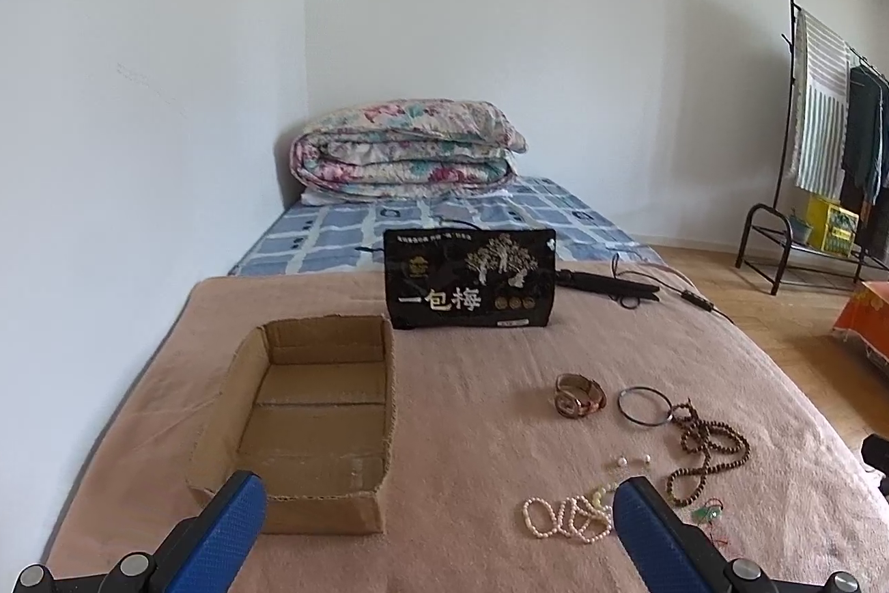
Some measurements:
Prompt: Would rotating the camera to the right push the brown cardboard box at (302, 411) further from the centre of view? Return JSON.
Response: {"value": "yes"}

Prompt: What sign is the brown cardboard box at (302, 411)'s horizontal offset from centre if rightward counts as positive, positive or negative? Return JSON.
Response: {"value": "negative"}

